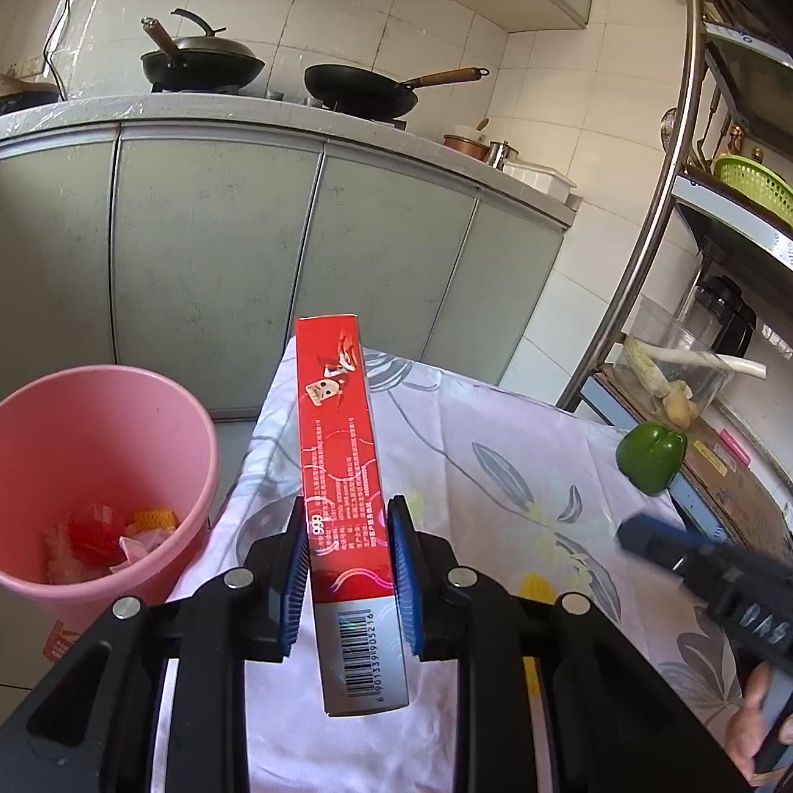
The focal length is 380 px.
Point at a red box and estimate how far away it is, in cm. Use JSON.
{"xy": [352, 582], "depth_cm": 9.6}
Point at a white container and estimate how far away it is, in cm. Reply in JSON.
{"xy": [552, 183], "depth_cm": 77.4}
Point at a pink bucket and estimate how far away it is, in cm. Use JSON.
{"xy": [122, 438], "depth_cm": 32.7}
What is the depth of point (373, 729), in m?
0.14
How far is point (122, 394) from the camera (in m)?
0.30
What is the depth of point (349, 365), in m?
0.13
